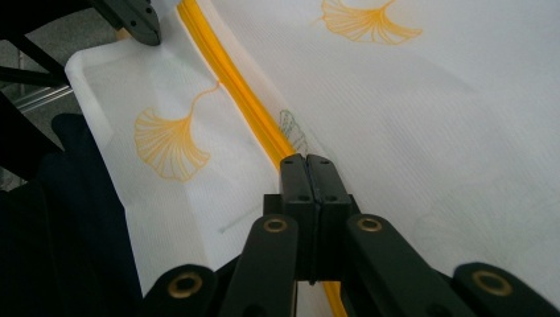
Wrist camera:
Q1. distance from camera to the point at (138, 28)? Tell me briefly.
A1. The point at (138, 28) sits 15.9 cm from the camera.

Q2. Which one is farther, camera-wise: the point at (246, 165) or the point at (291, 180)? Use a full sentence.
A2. Between the point at (291, 180) and the point at (246, 165), the one that lies farther from the camera is the point at (246, 165).

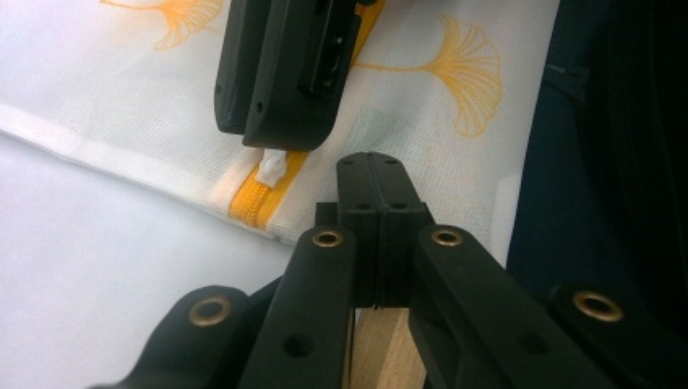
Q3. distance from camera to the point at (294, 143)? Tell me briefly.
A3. The point at (294, 143) sits 10.2 cm from the camera.

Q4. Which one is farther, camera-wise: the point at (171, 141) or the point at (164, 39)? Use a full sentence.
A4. Between the point at (164, 39) and the point at (171, 141), the one that lies farther from the camera is the point at (164, 39).

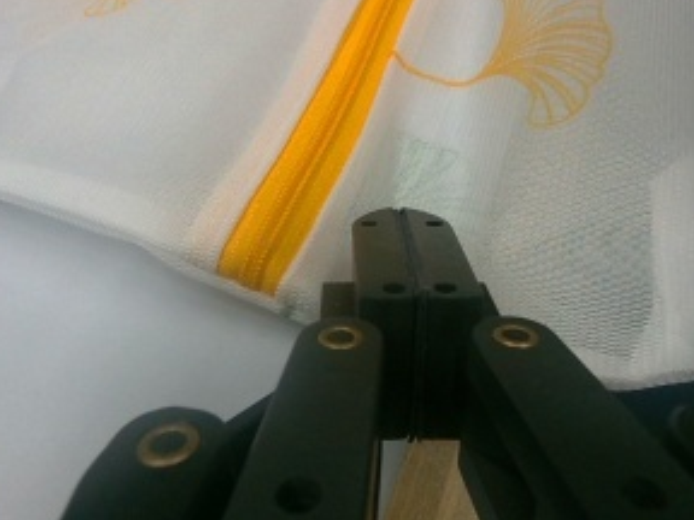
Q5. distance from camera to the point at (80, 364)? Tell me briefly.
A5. The point at (80, 364) sits 10.6 cm from the camera.

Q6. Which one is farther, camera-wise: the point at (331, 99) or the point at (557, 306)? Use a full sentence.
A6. Between the point at (557, 306) and the point at (331, 99), the one that lies farther from the camera is the point at (331, 99).

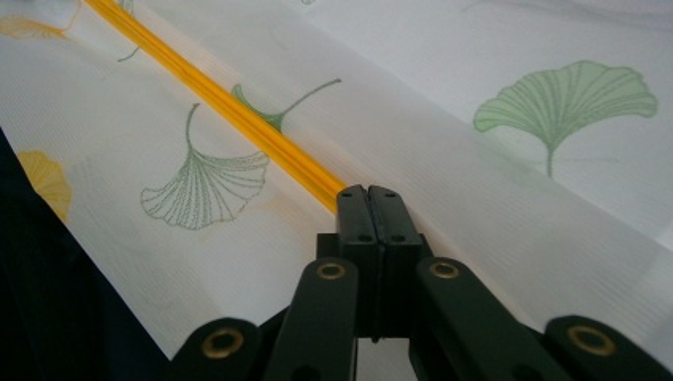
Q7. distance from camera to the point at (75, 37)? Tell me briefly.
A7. The point at (75, 37) sits 21.3 cm from the camera.

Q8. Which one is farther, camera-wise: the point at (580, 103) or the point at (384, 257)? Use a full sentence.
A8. Between the point at (384, 257) and the point at (580, 103), the one that lies farther from the camera is the point at (580, 103).

